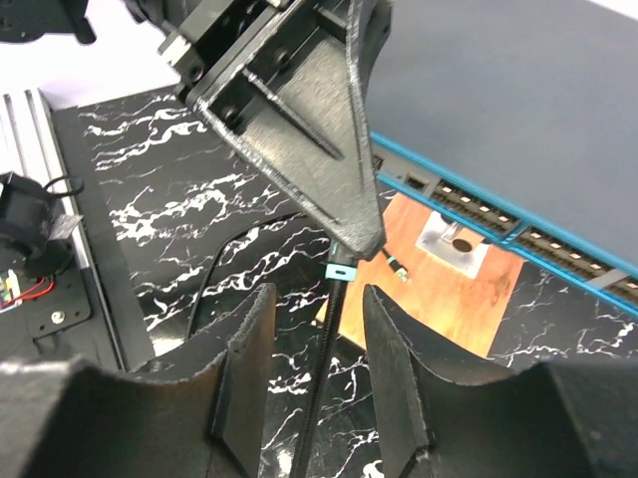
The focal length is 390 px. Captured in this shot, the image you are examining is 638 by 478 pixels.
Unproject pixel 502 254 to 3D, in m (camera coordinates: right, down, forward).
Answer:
(0.275, 0.017, 0.594)

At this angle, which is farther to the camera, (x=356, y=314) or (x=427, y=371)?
(x=356, y=314)

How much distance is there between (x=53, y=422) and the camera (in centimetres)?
3.2

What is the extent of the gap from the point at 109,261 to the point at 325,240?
0.30 metres

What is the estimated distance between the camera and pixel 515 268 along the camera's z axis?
1.928 ft

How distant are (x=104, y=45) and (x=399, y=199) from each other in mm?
528

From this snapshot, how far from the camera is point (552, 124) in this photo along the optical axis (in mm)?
290

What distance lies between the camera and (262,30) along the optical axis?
14.1 cm

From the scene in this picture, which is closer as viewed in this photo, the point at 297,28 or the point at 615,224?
the point at 297,28

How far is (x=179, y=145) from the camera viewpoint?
0.62 metres

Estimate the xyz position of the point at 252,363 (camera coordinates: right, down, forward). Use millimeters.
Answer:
(-18, 30, 98)

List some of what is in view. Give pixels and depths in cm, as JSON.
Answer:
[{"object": "loose connector", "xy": [396, 267], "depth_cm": 55.1}, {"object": "wooden board", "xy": [449, 289], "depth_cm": 55.6}, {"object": "small metal block", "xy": [454, 244], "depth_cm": 53.2}]

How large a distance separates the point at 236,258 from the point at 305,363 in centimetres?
17.3

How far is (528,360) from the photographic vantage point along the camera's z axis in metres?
0.54

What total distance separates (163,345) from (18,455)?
50.3 cm

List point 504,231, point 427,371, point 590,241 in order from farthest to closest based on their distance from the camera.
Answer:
1. point 504,231
2. point 590,241
3. point 427,371

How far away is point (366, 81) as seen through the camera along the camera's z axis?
7.29 inches

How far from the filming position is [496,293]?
0.56 meters
